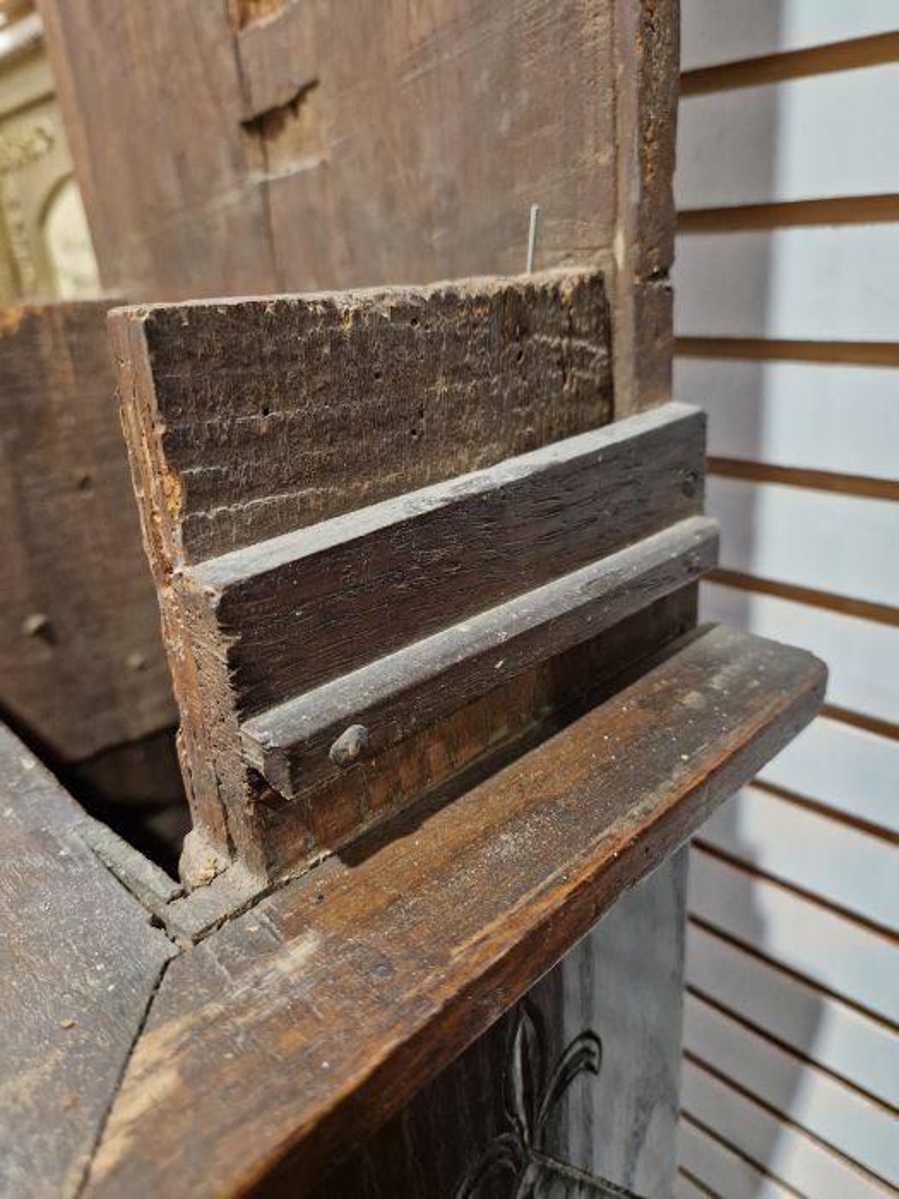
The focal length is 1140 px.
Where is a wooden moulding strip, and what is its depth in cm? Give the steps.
Pixel: (442, 554)
Opposite edges: (221, 641), (699, 451)
Apparent size = √((699 − 221)² + (641 − 451)²) = 514 px
Physical size ≈ 18.1 cm
Depth = focal length × physical size / apparent size = 1140 × 18.1 / 514 = 40.1 cm
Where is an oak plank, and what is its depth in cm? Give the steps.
Pixel: (331, 456)
Opposite edges: (187, 872), (444, 286)
Apparent size = √((444 − 187)² + (872 − 286)²) = 640 px
Physical size ≈ 21.3 cm
Depth = focal length × physical size / apparent size = 1140 × 21.3 / 640 = 37.9 cm
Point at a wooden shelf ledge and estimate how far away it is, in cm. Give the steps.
Pixel: (434, 930)
Opposite edges: (84, 1193), (803, 653)
Apparent size = √((803 − 84)² + (1193 − 653)²) = 899 px
Physical size ≈ 28.5 cm
Depth = focal length × physical size / apparent size = 1140 × 28.5 / 899 = 36.1 cm
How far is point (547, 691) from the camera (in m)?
0.466
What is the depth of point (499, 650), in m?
0.415
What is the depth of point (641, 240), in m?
0.451
